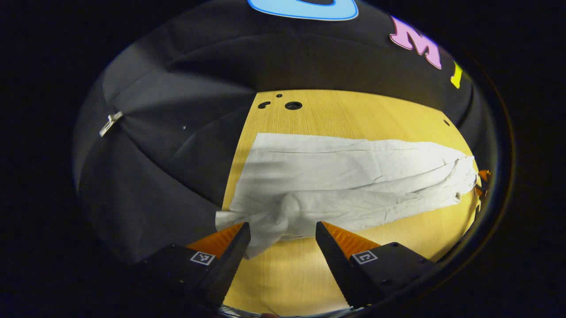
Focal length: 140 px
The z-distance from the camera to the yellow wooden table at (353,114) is 13.7 in.
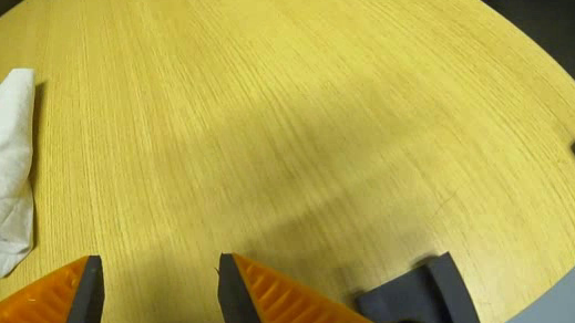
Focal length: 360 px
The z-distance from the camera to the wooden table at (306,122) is 9.6 in.
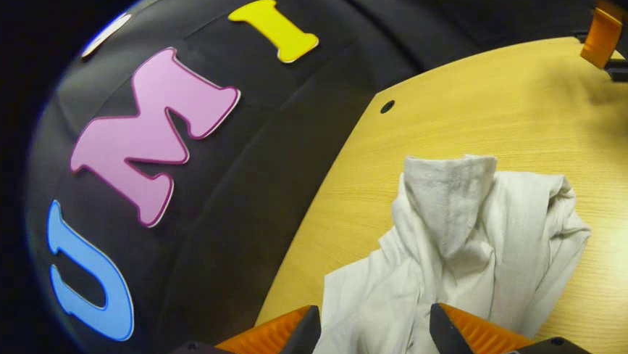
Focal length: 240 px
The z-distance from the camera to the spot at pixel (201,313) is 15.9 in.
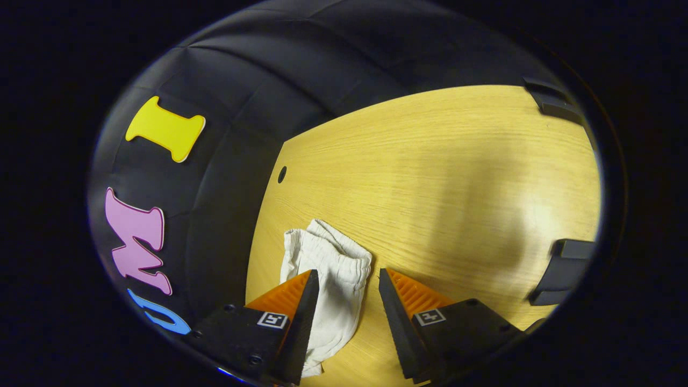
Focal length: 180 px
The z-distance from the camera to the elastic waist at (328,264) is 6.9 in.
